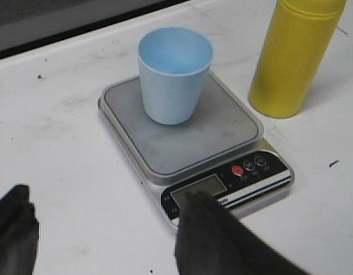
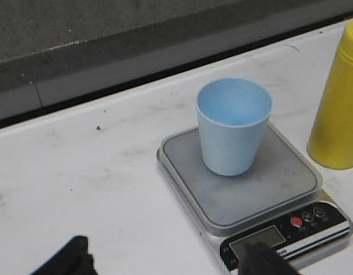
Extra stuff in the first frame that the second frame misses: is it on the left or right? Right
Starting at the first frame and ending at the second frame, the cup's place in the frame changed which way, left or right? Right
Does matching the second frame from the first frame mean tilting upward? Yes
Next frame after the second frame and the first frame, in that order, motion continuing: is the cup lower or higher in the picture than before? Higher
